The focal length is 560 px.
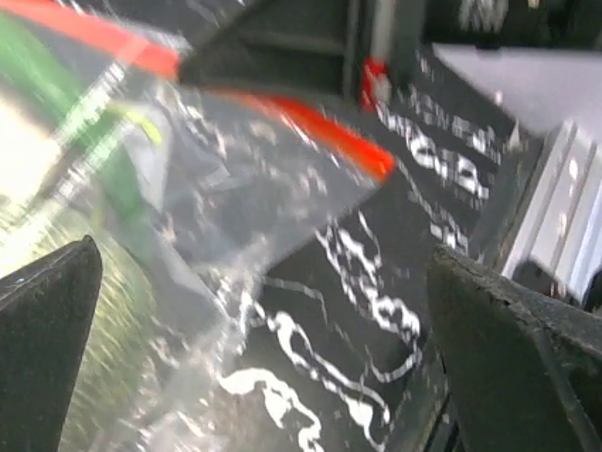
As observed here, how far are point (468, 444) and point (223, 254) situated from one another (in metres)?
0.27

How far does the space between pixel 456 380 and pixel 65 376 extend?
8.9 centimetres

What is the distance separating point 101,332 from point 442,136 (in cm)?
34.3

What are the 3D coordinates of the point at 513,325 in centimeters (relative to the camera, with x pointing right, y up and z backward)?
(3.7, -1.7, -10.0)

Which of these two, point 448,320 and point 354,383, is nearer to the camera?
point 448,320

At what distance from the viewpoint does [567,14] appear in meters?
0.21

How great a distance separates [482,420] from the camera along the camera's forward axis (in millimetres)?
115

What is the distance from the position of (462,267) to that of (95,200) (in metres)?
0.28

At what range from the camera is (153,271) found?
0.35 meters

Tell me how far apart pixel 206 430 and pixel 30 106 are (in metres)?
0.23

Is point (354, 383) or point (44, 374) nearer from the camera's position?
point (44, 374)

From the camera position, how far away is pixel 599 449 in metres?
0.08

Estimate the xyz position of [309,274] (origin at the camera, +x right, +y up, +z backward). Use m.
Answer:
(0.006, -0.034, -0.400)

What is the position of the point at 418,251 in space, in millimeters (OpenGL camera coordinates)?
(93, -20, -452)

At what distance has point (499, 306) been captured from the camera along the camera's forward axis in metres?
0.11

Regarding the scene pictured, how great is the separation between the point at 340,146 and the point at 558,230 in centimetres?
36.5

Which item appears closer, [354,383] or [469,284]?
[469,284]

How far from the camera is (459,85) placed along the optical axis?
549 millimetres

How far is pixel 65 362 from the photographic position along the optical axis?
0.13 metres

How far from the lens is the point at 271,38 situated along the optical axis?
230 millimetres

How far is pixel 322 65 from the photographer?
0.756ft

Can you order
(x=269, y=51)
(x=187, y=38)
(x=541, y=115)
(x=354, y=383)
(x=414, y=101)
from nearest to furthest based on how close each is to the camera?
(x=269, y=51), (x=354, y=383), (x=187, y=38), (x=414, y=101), (x=541, y=115)

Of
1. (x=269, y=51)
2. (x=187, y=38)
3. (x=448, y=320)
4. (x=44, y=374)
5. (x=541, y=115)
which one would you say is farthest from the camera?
(x=541, y=115)
